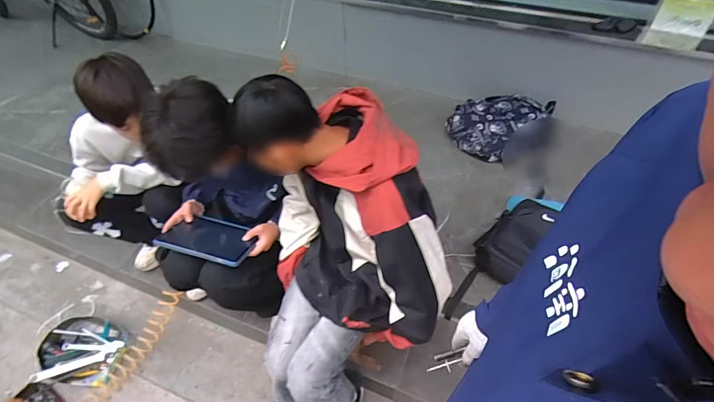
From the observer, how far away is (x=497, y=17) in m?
1.480

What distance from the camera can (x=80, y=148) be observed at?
3.839ft

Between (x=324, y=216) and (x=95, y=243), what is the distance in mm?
1134

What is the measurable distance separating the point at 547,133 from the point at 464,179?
1.279ft

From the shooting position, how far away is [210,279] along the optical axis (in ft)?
3.432

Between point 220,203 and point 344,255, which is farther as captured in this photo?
point 220,203

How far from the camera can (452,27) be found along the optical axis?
1.719m

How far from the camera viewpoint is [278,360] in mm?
947

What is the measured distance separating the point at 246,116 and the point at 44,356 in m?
1.291

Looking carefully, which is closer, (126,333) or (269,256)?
(269,256)

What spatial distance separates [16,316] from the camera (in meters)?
1.493

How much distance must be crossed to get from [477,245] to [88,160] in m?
1.332

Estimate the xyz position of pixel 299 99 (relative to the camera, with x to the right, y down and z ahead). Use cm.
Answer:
(-12.0, -21.0, 78.1)

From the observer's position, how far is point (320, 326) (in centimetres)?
93.6

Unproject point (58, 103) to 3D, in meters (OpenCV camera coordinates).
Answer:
(-1.478, -0.483, 1.866)

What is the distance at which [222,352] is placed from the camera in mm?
1442

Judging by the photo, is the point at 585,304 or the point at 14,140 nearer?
the point at 585,304

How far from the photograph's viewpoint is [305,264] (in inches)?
40.41

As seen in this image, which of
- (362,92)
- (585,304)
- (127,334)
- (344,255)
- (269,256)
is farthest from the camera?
(127,334)

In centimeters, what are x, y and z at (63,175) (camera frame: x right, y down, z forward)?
(-139.9, -12.3, 179.7)

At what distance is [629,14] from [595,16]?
10.5cm

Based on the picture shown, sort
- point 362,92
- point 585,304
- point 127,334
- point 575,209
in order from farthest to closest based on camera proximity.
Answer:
point 127,334
point 362,92
point 575,209
point 585,304

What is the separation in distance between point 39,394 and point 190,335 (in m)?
0.487
